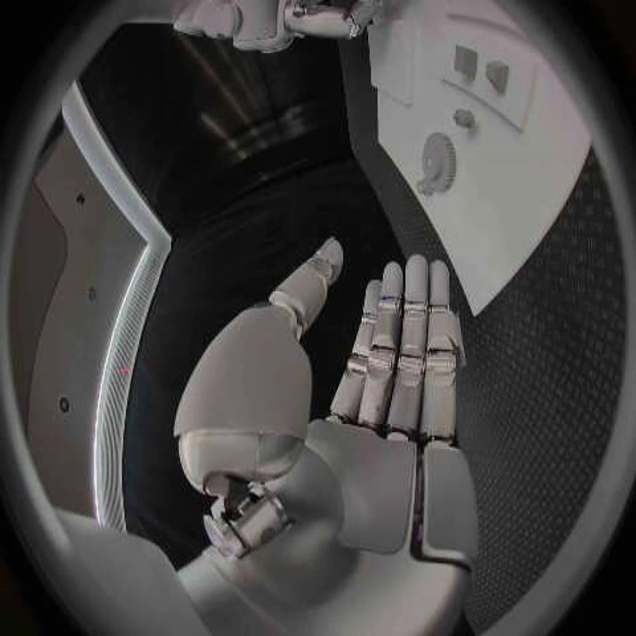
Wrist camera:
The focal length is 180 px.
The distance between the camera and point 435,192 comes out to 20 cm.
From the viewpoint of this photo, point 441,217 is 20 cm away.
The range from the camera to point 457,155 is 13 cm.
